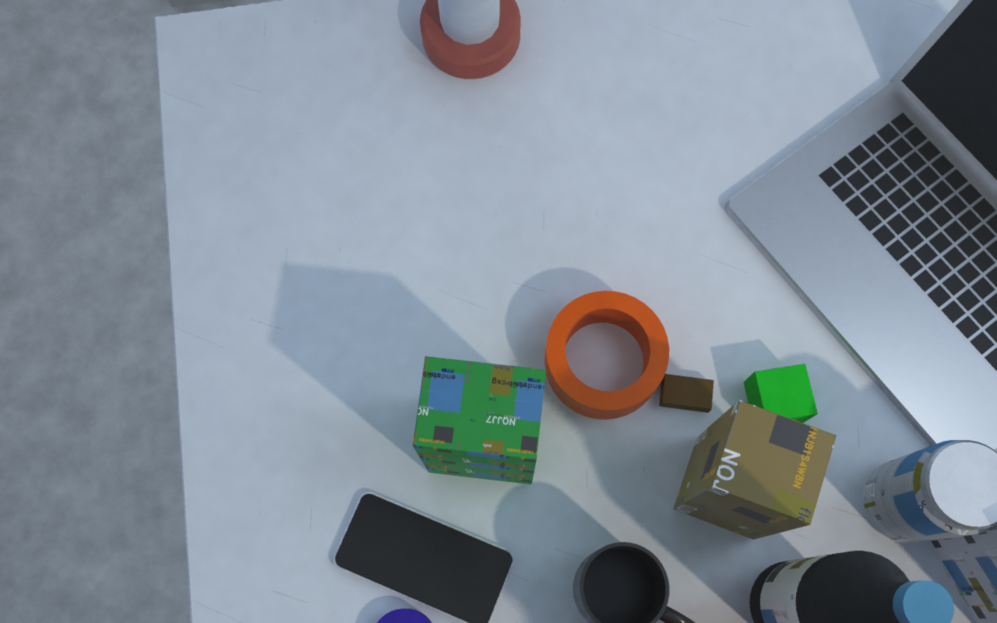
What's the depth of the surface at (x=642, y=80) in this frame? (Unit: m)
Answer:
~1.039 meters.
Compute the depth of the jar @ (x=935, y=493) in camera coordinates. (Unit: m)
Answer:
~0.782 meters.
Does the gap between the lens and the laptop @ (x=903, y=229) exceed 0.5 meters? Write 1 for yes and 0 for no.
Answer:
1
Measure the block @ (x=783, y=392) to the jar @ (x=935, y=493), straight line. (Unit: m)
Answer:
~0.161 meters.
From the camera's point of view, is the block @ (x=783, y=392) more than 2 meters away? Write 1 for yes and 0 for no.
Answer:
0
how far apart the surface at (x=940, y=373) and the laptop @ (x=903, y=229)
(Unit: m)
Answer:
~0.142 meters.
